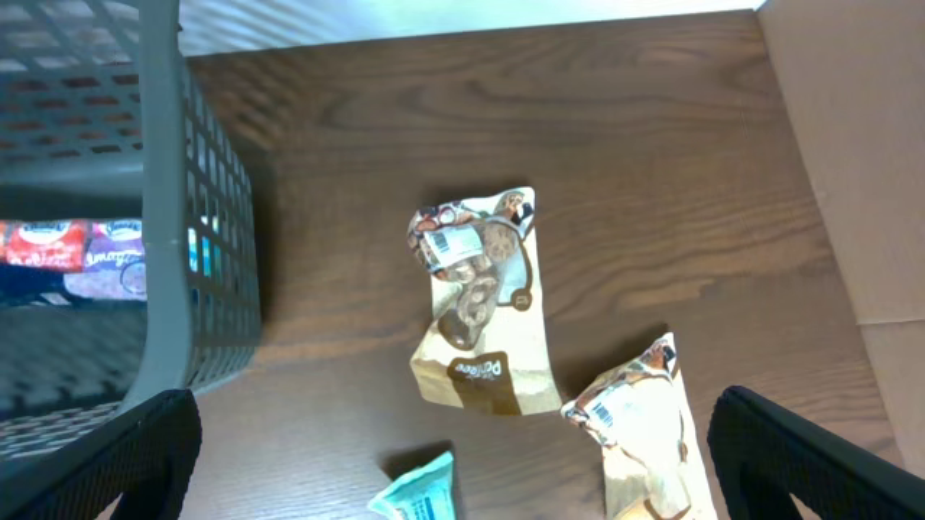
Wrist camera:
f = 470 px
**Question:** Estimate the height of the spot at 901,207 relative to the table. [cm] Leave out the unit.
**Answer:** 8.2

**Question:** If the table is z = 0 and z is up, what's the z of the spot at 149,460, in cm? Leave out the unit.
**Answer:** 39.8

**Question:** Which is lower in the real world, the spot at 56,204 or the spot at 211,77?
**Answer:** spot at 211,77

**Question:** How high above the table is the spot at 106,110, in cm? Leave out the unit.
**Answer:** 10.5

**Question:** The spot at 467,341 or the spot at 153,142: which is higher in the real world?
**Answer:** spot at 153,142

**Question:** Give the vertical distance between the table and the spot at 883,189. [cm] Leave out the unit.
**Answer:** 7.2

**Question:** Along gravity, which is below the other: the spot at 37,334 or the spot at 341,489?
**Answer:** spot at 341,489

